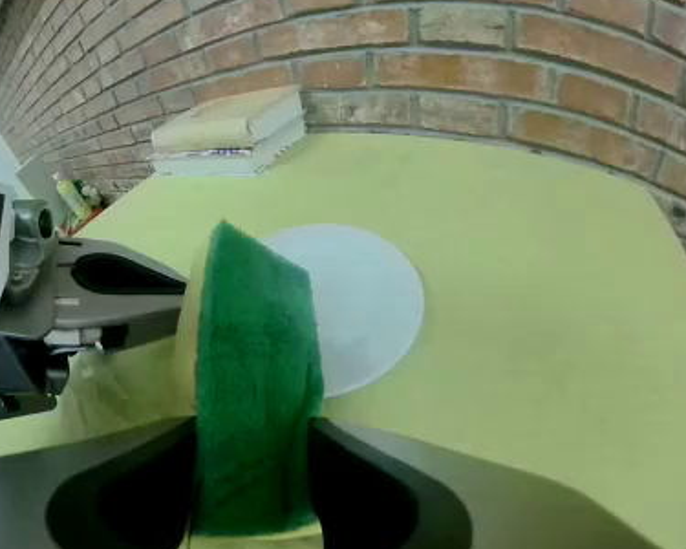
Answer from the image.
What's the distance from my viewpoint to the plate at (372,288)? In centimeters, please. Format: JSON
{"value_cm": 20.4}

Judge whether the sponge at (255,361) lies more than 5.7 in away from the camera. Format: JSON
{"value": false}

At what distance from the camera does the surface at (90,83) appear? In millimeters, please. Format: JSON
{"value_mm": 478}

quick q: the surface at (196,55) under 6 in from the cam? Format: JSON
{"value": false}

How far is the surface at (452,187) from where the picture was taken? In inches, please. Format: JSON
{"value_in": 11.9}

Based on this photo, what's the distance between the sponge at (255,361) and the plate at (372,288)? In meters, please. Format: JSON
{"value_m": 0.125}

